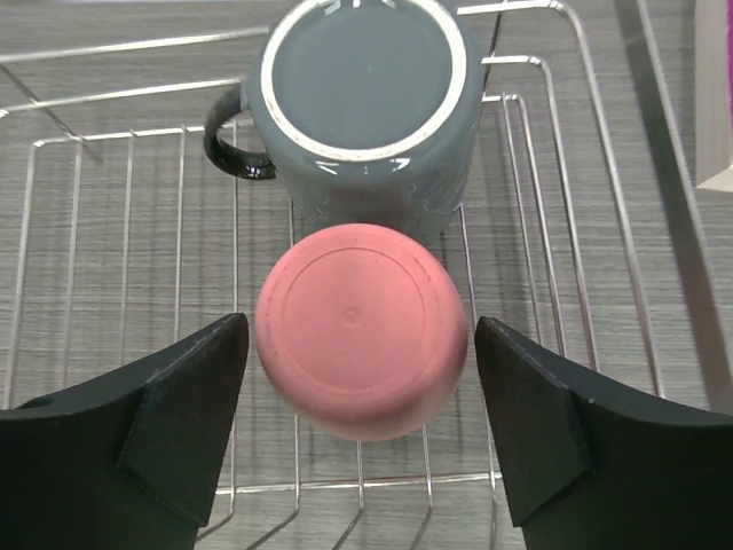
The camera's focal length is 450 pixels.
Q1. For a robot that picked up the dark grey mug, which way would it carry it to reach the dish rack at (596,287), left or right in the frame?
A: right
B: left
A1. A

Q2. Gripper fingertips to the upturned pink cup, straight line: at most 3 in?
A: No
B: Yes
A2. B

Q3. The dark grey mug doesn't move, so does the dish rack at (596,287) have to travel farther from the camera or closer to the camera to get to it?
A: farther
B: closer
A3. B

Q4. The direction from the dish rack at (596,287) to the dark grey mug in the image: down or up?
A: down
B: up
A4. B

